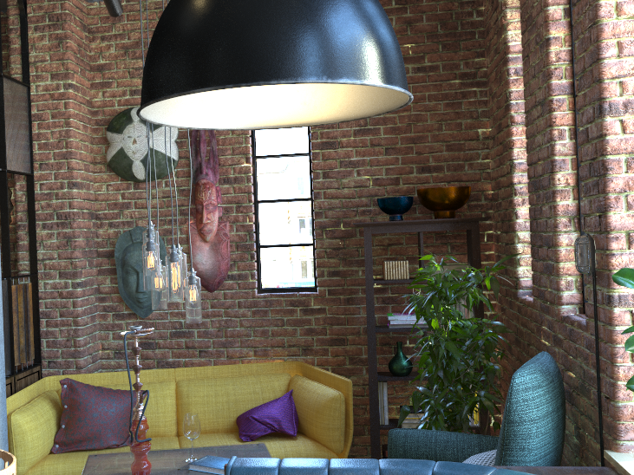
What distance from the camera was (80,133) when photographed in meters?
5.00

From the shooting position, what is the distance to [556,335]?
3557mm

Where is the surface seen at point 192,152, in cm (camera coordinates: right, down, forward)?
(-85, -57, 513)

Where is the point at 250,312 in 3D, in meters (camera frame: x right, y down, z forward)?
(-0.45, 0.51, 5.19)

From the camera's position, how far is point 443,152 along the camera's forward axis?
16.7ft

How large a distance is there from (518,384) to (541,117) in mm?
1394

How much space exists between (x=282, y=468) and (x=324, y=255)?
8.59 ft

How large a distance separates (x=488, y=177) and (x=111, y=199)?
2.54 m

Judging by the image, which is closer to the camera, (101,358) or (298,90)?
(298,90)

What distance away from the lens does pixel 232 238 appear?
5183 mm

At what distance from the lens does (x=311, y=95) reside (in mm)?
1718

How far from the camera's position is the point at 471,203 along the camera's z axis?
16.7ft

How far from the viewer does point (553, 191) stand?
3.48 metres

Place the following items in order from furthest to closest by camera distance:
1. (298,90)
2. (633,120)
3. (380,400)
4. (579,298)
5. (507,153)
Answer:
1. (380,400)
2. (507,153)
3. (579,298)
4. (633,120)
5. (298,90)

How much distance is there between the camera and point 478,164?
200 inches

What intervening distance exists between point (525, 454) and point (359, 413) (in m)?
2.43

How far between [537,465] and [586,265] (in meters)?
0.73

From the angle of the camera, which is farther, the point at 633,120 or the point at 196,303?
the point at 196,303

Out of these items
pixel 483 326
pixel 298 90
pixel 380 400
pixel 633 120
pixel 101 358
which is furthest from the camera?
pixel 101 358

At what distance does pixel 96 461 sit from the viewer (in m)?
3.78

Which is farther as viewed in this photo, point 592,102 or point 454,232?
point 454,232

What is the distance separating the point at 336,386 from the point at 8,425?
1896 mm

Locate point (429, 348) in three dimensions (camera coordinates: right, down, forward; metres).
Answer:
(0.55, 0.55, 3.87)
